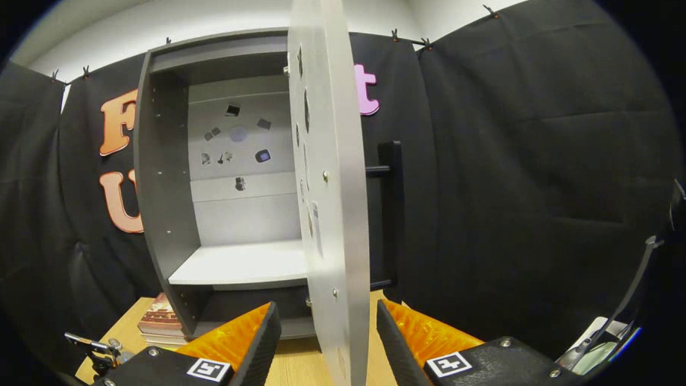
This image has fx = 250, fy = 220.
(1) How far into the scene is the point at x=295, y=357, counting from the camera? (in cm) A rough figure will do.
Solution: 51
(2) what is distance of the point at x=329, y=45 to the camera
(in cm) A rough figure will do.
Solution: 12
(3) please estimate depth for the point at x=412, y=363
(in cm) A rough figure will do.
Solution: 7
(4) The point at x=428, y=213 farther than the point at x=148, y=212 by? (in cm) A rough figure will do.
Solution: 67
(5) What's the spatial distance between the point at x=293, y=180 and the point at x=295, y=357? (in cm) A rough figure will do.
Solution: 60
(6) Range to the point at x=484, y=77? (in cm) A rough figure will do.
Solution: 80
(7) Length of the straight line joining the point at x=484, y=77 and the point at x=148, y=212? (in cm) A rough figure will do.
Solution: 125
